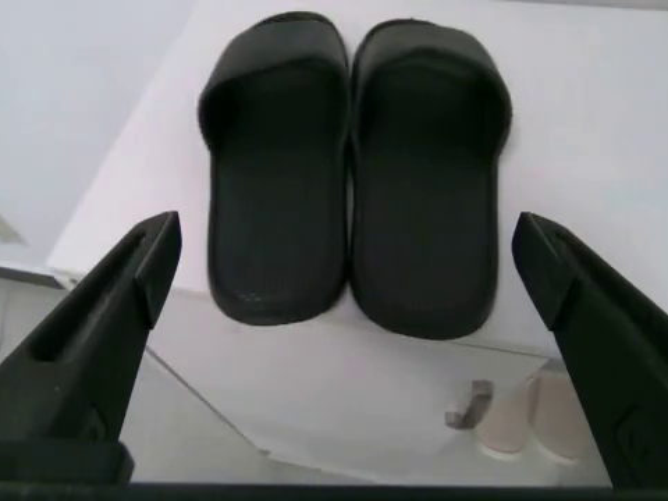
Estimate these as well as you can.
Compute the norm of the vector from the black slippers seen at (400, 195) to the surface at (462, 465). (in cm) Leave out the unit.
45.3
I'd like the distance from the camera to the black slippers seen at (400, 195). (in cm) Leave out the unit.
25.0
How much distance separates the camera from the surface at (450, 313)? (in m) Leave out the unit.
0.226
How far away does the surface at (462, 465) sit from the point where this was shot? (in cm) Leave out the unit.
56.8
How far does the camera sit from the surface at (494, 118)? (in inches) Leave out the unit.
10.0
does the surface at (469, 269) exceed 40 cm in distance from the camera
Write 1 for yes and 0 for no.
0
